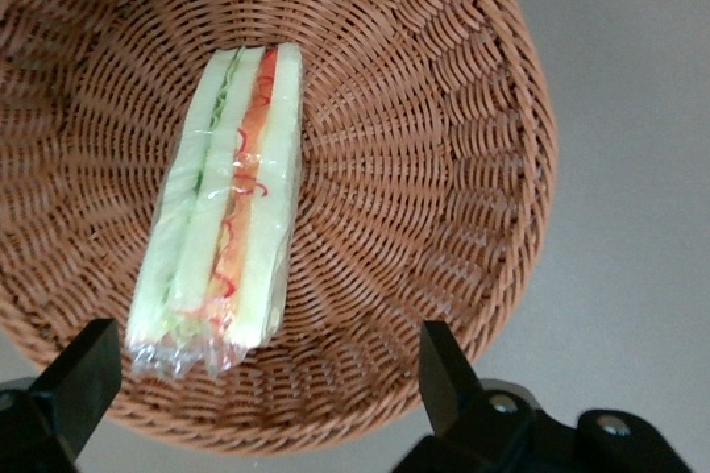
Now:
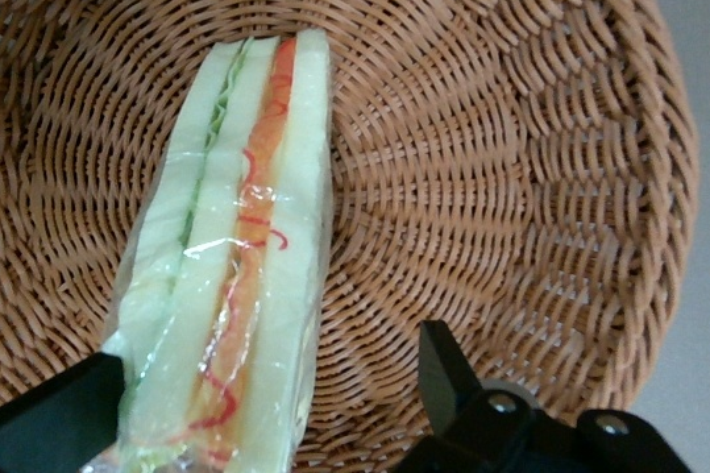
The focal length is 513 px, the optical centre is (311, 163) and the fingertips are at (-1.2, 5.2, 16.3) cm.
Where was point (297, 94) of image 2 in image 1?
[277, 90]
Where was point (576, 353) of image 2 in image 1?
[476, 281]
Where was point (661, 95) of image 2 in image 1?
[531, 96]
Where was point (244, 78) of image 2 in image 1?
[238, 77]
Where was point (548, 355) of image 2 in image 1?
[458, 283]
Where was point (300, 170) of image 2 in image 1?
[279, 144]
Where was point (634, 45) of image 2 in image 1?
[511, 61]
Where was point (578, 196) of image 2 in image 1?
[482, 168]
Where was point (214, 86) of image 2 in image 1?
[216, 83]
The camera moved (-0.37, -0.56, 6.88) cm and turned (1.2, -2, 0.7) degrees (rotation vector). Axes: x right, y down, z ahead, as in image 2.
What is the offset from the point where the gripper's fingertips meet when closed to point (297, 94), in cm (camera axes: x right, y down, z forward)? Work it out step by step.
In image 1: (277, 90)
Lens distortion: small
Without the rotation = (277, 90) rotated by (-1.2, 2, -0.7) degrees = (294, 101)
Shift in y = 101 - 94 = 7 px, too small to triangulate
Estimated depth: about 17.1 cm
Right of the camera = (x - centre x) * depth / focal length = (297 - 311) * 17.1 / 513 = -0.5 cm
Down from the camera = (y - centre y) * depth / focal length = (94 - 163) * 17.1 / 513 = -2.3 cm
Offset = (right, down, depth) - fingertips = (-0.5, -2.3, 17.1) - (-1.2, 5.2, 16.3) = (0.7, -7.5, 0.8) cm
Between the fingers? no
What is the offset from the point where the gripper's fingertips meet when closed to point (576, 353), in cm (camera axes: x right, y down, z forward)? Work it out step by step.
In image 1: (476, 281)
Lens distortion: small
Without the rotation = (476, 281) rotated by (-1.2, 2, -0.7) degrees = (498, 292)
Shift in x = 498 - 576 = -78 px
Pixels from centre = 498 - 311 = 187 px
Depth = (focal length * move right - pixels from centre * move ahead) / shift = (513 * (-0.37) - 187 * 6.88) / (-78) = (-189.81 - 1286.56) / (-78) = -1476.37 / (-78) = 18.9 cm
Right of the camera = (x - centre x) * depth / focal length = (576 - 311) * 18.9 / 513 = 9.8 cm
Down from the camera = (y - centre y) * depth / focal length = (353 - 163) * 18.9 / 513 = 7.0 cm
Offset = (right, down, depth) - fingertips = (9.8, 7.0, 18.9) - (-1.2, 5.2, 16.3) = (11.0, 1.8, 2.6) cm
Between the fingers? no
